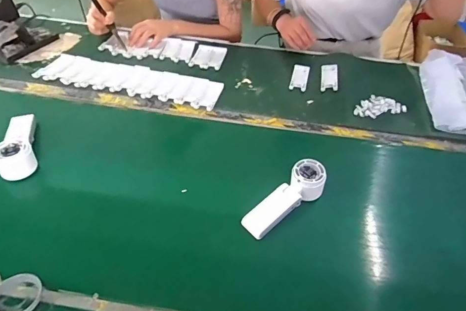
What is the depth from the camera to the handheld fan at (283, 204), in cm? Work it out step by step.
Edge pixels: (323, 165), (252, 237)
True size parallel to the image plane ≈ 17.1 cm
Size in the image = √((323 - 252)² + (237 - 165)²) = 101 px
Focal length ≈ 360 px
Distance from the camera = focal length × true size / size in the image = 360 × 17.1 / 101 = 61.0 cm
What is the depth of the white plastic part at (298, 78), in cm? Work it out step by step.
Edge pixels: (297, 64), (292, 90)
True size parallel to the image plane ≈ 6.9 cm
Size in the image = √((297 - 292)² + (90 - 64)²) = 26 px
Distance from the camera = focal length × true size / size in the image = 360 × 6.9 / 26 = 95.5 cm
